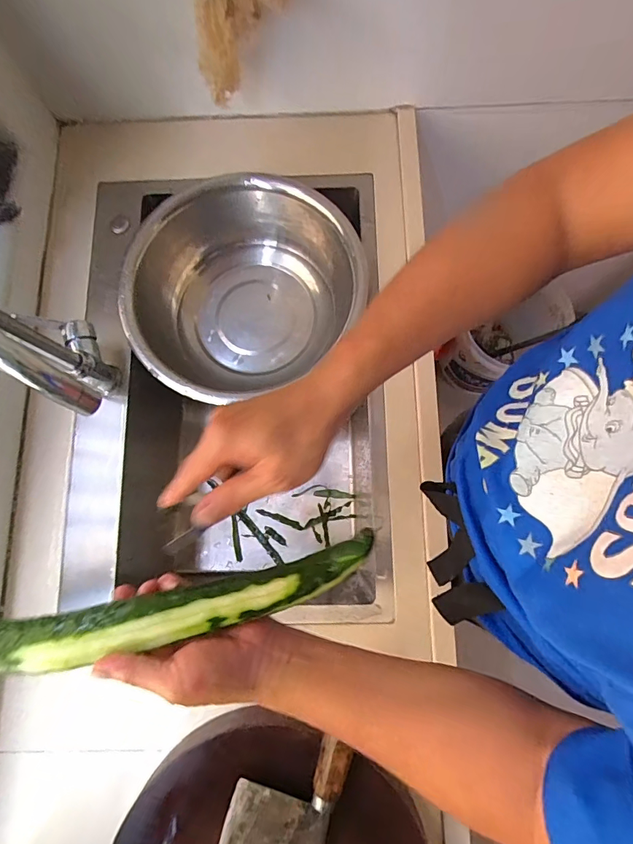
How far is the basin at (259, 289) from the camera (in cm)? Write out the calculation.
Edge pixels: (118, 289), (368, 289)
Real span ≈ 41.6 cm
Apparent span = 368 - 118 = 250 px
Focal length ≈ 420 px
Depth = focal length * real span / apparent span = 420 * 41.6 / 250 = 69.9 cm
